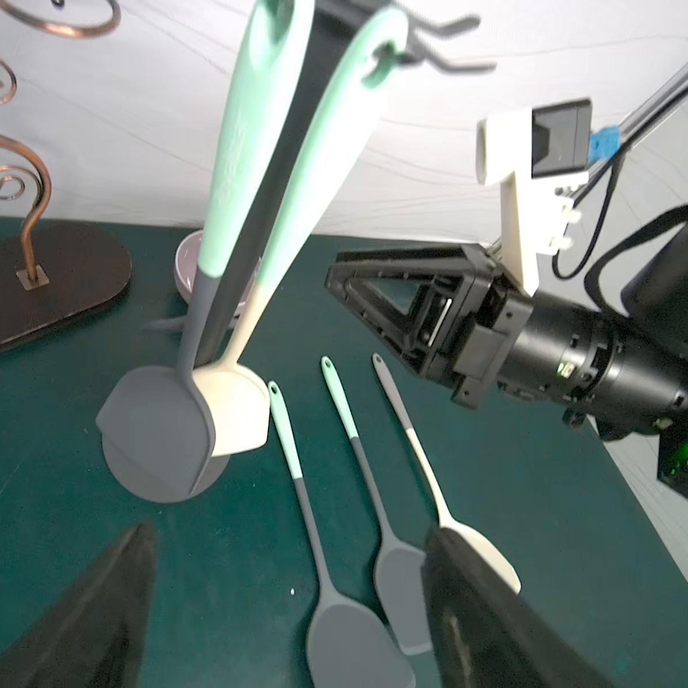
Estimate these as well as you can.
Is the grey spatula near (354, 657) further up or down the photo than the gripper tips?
down
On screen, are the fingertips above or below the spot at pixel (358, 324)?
below
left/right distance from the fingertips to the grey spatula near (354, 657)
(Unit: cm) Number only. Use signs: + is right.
+6.2
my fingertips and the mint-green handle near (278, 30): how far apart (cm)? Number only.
12.8
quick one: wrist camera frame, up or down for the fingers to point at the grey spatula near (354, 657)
down
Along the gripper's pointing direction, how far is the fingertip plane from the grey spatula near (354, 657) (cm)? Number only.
13.2
